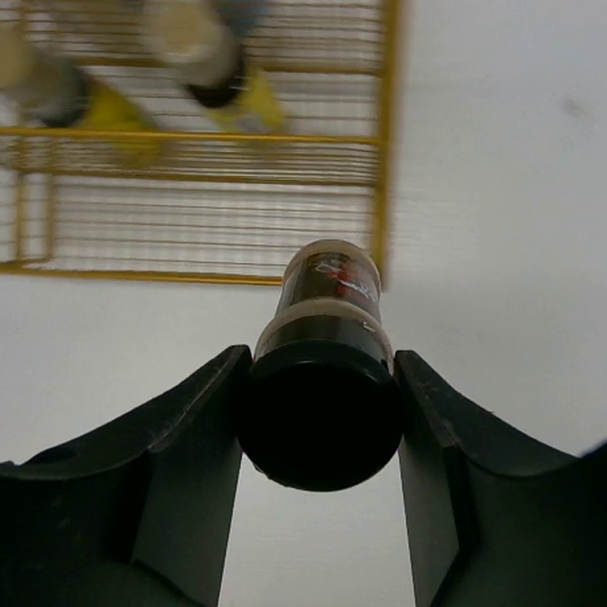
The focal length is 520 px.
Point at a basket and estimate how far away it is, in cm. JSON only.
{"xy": [28, 197], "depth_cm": 40.4}
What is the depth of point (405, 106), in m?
0.393
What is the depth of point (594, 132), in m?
0.389
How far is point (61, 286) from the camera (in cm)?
40.9
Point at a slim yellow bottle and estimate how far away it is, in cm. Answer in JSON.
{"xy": [187, 35], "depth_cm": 21.1}
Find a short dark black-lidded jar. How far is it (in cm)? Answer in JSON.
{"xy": [319, 415], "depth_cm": 11.9}
